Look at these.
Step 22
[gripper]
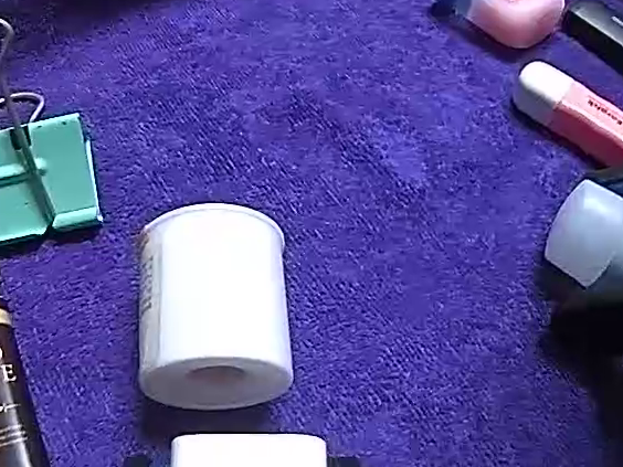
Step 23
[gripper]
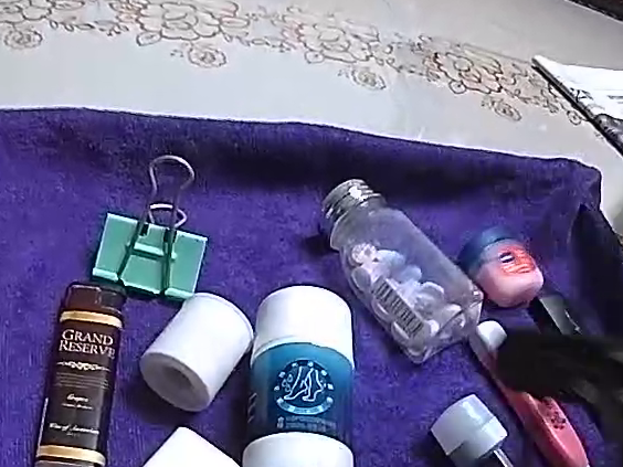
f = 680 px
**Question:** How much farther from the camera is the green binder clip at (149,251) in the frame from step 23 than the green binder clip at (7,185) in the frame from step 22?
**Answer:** 11.4 cm

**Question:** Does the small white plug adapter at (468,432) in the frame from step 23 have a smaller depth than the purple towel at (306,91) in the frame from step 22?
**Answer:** no

